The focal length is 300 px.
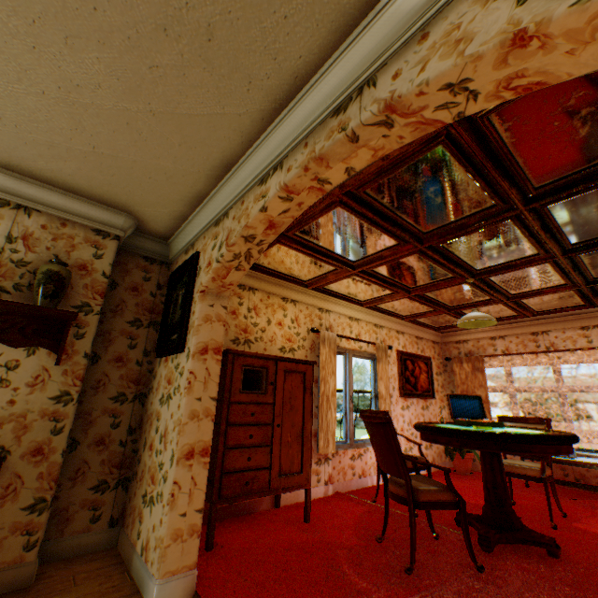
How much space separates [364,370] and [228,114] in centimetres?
7275

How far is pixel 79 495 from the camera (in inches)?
109

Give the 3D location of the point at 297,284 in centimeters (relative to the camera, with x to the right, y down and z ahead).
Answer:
(-2, -23, 480)

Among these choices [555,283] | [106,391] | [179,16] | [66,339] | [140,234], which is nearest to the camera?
[179,16]

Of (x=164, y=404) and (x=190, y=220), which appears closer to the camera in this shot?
(x=164, y=404)

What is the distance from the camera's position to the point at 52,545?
2586 mm

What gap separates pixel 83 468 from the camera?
2832 mm

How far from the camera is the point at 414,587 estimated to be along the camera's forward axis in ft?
7.73

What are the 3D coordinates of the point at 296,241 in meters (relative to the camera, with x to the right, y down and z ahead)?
(-0.03, -0.68, 3.54)

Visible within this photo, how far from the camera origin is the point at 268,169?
217 centimetres

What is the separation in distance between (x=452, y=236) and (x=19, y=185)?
4.27m

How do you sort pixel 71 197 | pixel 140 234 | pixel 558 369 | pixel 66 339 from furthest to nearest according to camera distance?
pixel 558 369, pixel 140 234, pixel 71 197, pixel 66 339

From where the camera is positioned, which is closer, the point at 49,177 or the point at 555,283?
the point at 49,177

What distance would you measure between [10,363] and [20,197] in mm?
1456

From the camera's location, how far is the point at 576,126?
6.53 feet

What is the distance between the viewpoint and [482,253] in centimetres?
369

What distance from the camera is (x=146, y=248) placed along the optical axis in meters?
3.60

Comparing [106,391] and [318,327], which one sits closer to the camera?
[106,391]

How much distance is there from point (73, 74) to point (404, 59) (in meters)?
1.91

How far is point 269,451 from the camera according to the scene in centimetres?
335

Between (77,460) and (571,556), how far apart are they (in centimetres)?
491

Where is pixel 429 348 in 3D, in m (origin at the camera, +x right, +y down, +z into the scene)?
(3.30, 1.27, 7.57)

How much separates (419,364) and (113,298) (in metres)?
6.35
